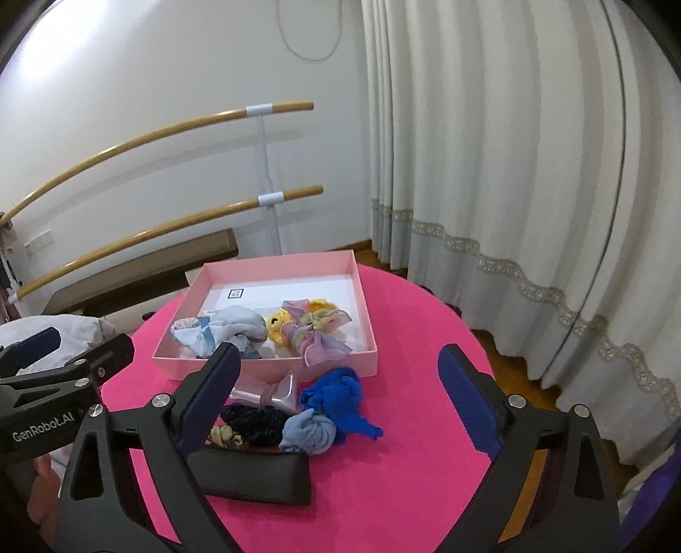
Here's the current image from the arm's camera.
point (172, 192) observed depth: 1.32 m
distance point (284, 189) to point (140, 130): 1.03 m
foreground pick, point (284, 189) vs point (484, 163): point (484, 163)
